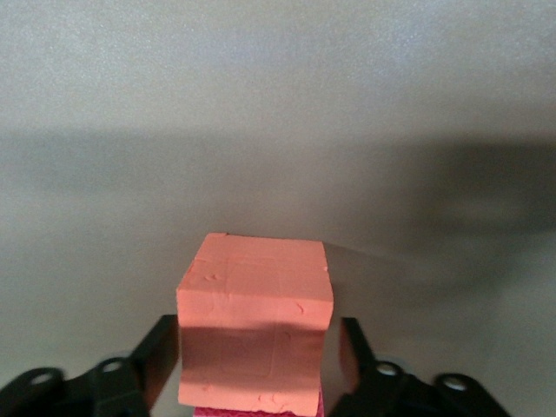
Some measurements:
Input: How far apart are the jaw tips and the pink block at [255, 294]?
Output: 0.049 m
